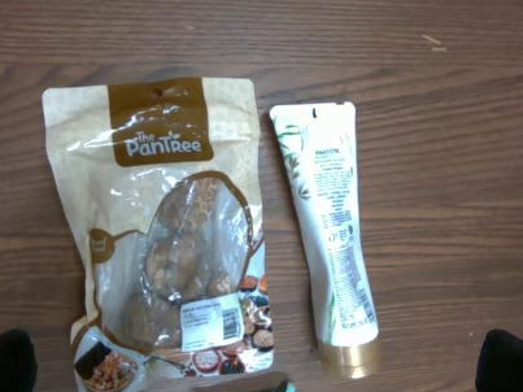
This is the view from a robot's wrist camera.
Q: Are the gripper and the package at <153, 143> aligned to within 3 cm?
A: no
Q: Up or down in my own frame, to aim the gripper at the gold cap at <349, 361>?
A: down
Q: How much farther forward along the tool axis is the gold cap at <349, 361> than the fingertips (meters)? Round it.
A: 0.16
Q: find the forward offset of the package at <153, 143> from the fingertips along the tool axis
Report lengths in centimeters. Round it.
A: 21
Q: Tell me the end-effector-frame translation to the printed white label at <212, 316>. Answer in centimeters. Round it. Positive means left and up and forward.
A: [3, -14, 18]
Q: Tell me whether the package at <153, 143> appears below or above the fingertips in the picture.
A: above
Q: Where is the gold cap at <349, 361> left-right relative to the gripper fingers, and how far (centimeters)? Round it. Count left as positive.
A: -7
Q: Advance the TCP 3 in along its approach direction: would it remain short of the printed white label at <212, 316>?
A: yes
